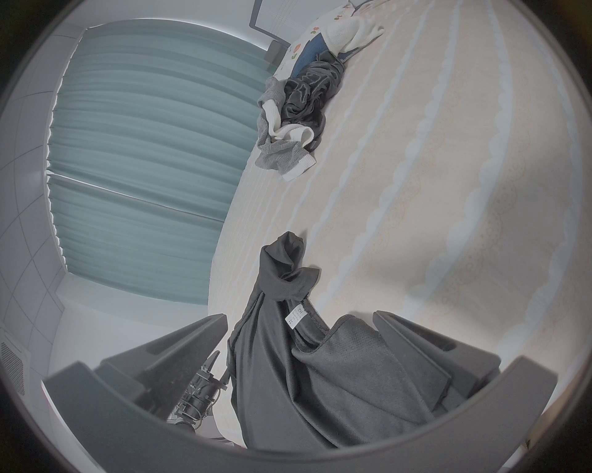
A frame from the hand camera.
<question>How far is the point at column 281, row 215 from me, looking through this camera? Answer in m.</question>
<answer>Roughly 0.343 m.</answer>
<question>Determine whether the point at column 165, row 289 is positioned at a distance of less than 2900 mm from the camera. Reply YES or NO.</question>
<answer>YES.</answer>
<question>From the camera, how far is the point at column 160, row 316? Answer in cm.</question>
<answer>Roughly 178.1 cm.</answer>
